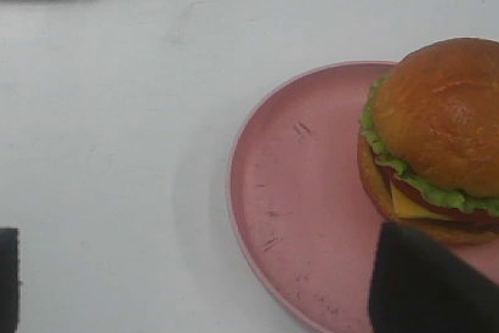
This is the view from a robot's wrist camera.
- From the camera's view, which side of the gripper, left or right, is opposite the side the burger at pixel <463, 141> is on?
- Left
- If a hook dragged the burger at pixel <463, 141> horizontally until it reached the nearer side edge of the picture, would it move right or left?
- Right
